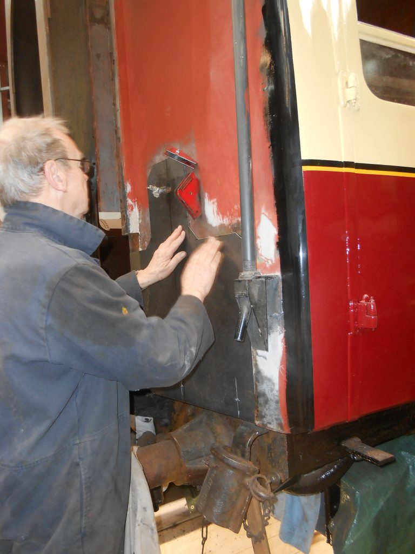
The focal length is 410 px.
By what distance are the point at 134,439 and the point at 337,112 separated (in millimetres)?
1842

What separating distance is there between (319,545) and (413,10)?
10.6ft

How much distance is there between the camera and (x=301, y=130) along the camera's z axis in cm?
128

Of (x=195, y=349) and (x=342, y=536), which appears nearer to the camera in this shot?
(x=195, y=349)

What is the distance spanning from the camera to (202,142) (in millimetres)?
1585

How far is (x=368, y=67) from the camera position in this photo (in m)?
1.56

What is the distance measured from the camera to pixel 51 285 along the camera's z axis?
1.04m

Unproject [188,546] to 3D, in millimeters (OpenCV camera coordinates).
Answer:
(-119, 1671, 2525)

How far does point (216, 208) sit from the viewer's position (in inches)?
60.6

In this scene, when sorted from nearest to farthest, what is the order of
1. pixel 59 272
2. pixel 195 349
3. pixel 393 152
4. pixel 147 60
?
pixel 59 272, pixel 195 349, pixel 393 152, pixel 147 60

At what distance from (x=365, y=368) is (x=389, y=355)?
14 cm

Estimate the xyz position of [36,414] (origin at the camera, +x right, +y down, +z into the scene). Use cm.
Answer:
(-46, 37, 110)

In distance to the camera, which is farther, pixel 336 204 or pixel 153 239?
pixel 153 239

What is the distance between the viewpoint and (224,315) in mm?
1552

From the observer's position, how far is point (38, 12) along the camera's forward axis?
2.03m

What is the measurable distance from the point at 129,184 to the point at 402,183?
123 cm

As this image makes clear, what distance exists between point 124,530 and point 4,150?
1299 mm

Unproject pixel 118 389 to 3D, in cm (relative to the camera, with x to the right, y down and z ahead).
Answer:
(-29, 36, 131)

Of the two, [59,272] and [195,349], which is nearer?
[59,272]

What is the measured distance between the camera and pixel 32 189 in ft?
4.11

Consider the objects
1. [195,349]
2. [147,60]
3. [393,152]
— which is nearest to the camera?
[195,349]

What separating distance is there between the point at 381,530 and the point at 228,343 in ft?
3.26

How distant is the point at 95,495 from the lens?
46.1 inches
